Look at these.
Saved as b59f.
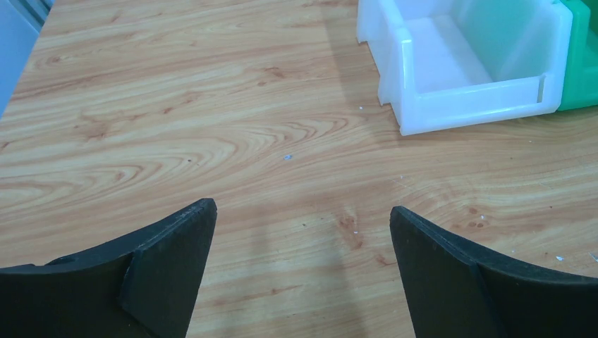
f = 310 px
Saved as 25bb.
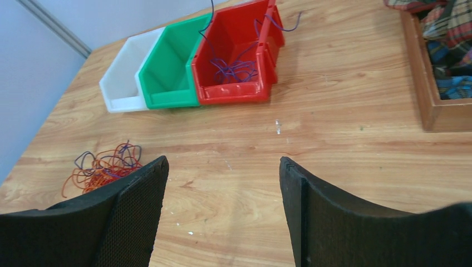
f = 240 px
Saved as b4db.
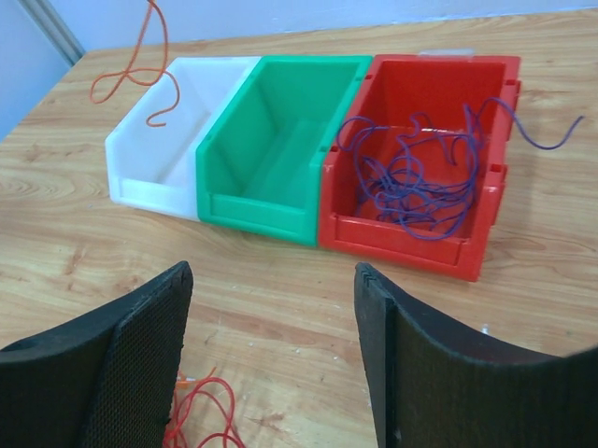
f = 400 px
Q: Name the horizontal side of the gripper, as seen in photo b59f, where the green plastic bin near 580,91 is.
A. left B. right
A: B
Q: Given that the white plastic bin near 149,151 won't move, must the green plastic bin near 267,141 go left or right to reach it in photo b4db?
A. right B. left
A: B
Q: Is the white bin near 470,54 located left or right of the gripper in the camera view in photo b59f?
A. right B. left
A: A
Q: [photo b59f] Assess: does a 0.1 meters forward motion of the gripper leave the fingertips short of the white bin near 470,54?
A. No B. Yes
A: B
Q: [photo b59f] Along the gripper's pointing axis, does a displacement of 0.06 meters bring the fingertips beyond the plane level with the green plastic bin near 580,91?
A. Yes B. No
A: B
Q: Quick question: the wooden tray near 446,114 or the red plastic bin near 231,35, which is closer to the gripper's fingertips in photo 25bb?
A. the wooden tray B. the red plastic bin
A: A
